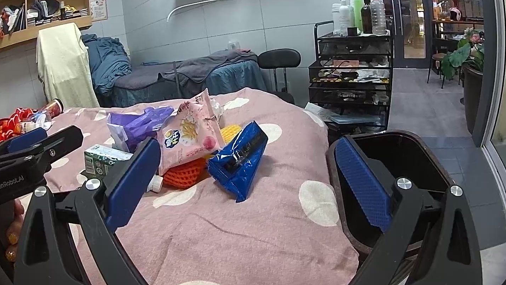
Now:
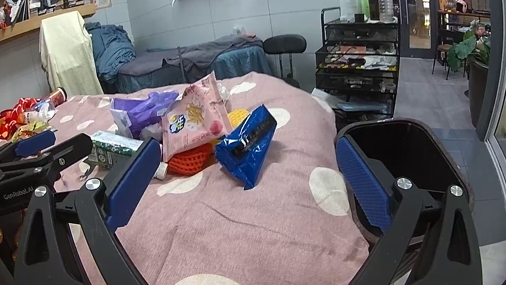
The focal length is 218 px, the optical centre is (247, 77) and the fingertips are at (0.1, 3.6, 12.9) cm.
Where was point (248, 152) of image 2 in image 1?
[240, 167]
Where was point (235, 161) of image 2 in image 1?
[227, 175]
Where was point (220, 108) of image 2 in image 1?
[213, 124]
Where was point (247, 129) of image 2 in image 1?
[239, 145]
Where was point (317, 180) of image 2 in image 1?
[306, 192]
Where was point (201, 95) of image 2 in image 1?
[195, 111]
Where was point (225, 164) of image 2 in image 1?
[218, 178]
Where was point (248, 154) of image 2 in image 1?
[239, 168]
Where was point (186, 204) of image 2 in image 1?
[180, 216]
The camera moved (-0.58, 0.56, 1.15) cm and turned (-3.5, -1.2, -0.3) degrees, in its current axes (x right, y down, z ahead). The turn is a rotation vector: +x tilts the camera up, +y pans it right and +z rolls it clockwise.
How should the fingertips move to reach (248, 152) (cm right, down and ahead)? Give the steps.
In image 1: (240, 167)
Lens distortion: small
Corrected for the turn = (240, 167) rotated by (3.5, 1.2, 0.3) degrees = (244, 152)
Parallax in x = 244 - 248 = -4 px, too small to triangulate
Depth ≈ 23.4 cm
Right of the camera ≈ 0.1 cm
Down from the camera ≈ 8.4 cm
Offset = (right, down, depth) - fingertips = (0.1, 8.4, 23.4) - (0.1, 3.6, 12.9) = (0.0, 4.8, 10.5) cm
Would closing now pinch that exact spot? no
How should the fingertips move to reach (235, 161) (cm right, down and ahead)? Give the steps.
In image 1: (227, 175)
Lens distortion: small
Corrected for the turn = (227, 175) rotated by (3.5, 1.2, 0.3) degrees = (232, 159)
Parallax in x = 232 - 235 = -3 px, too small to triangulate
Depth ≈ 22.9 cm
Right of the camera ≈ -1.4 cm
Down from the camera ≈ 9.2 cm
Offset = (right, down, depth) - fingertips = (-1.4, 9.2, 22.9) - (0.1, 3.6, 12.9) = (-1.5, 5.6, 10.0) cm
Would closing now pinch that exact spot? no
